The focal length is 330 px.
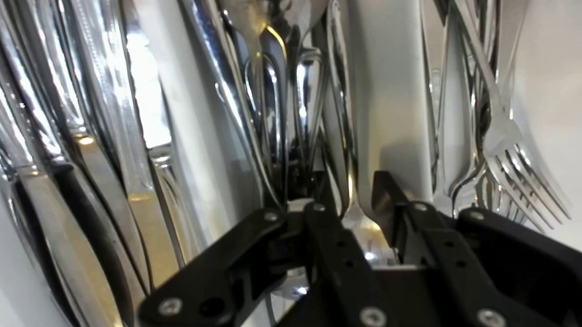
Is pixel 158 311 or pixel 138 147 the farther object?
pixel 138 147

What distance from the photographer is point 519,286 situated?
0.354ft

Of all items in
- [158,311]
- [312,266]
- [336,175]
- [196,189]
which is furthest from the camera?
[336,175]

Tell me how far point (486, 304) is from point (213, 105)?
127 mm

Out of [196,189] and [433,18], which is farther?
[433,18]

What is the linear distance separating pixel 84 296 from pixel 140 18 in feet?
0.436

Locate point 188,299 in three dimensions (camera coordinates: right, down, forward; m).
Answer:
(-0.026, 0.034, 0.083)

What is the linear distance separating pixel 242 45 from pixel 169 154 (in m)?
0.061

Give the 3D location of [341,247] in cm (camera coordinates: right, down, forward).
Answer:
(1.4, 2.4, 9.6)

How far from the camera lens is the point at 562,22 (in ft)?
0.532

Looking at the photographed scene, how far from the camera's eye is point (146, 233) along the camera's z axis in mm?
167

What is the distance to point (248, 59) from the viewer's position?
0.497ft

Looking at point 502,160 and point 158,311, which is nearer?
point 158,311

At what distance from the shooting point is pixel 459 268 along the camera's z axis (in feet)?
0.283

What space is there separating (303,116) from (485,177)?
11.5cm

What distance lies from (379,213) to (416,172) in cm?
2.8

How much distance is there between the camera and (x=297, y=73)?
0.157 metres

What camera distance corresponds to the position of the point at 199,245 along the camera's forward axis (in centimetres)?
17.5

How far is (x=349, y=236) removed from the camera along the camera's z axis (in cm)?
10.1

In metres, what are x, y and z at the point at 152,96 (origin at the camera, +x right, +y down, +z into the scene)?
(-0.062, -0.030, 0.147)

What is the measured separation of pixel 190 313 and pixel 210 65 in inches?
4.21

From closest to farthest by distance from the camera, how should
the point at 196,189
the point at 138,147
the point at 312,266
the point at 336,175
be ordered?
1. the point at 312,266
2. the point at 196,189
3. the point at 138,147
4. the point at 336,175

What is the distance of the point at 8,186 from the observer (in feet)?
0.465
